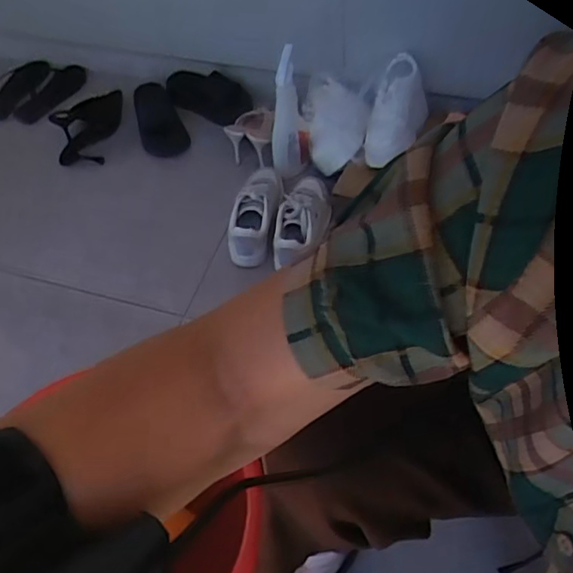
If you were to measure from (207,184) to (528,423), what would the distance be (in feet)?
3.370

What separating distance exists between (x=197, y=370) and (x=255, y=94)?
1207mm

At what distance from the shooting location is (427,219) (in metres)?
0.227

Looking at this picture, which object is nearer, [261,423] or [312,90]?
[261,423]

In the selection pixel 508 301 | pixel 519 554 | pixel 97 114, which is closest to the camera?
pixel 508 301

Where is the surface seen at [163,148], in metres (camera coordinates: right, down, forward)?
(-0.280, -0.317, 1.296)

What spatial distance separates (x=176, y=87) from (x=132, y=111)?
0.122 metres

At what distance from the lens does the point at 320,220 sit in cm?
109.6

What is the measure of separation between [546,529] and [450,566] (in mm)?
512

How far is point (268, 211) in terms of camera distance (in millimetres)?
1072

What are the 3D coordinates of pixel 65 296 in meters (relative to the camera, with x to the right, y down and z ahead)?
(-0.431, 0.020, 1.107)

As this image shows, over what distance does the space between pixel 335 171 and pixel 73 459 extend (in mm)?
994

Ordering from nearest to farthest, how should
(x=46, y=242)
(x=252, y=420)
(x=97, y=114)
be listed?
(x=252, y=420), (x=46, y=242), (x=97, y=114)

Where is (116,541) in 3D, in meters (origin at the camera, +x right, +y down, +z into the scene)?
(-0.065, 0.097, 0.215)

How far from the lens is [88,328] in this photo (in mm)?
1060

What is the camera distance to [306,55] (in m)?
1.162

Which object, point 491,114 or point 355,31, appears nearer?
point 491,114

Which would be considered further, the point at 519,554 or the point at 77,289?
the point at 77,289

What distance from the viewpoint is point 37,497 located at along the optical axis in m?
0.207

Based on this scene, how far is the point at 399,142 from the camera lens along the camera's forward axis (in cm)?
110.8

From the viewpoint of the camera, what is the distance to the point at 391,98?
1.113 metres

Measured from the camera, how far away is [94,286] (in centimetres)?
111.9
